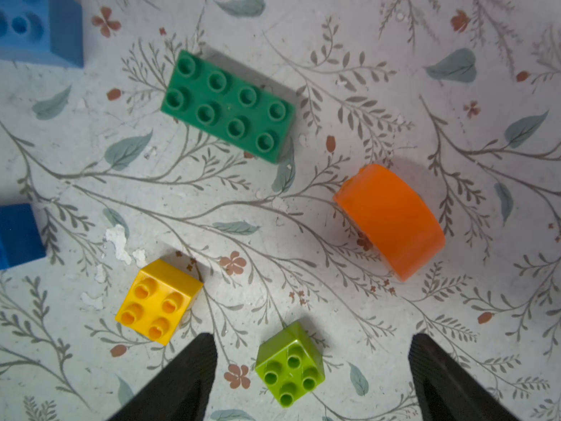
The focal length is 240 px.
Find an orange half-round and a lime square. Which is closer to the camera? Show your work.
Orange half-round: pixel (389, 220), depth ~ 12.3 cm
Lime square: pixel (290, 362), depth ~ 14.4 cm
Compare the depths: 12.3 < 14.4
Answer: orange half-round
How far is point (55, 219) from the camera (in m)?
0.15
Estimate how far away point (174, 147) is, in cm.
14.6
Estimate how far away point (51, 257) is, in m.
0.15
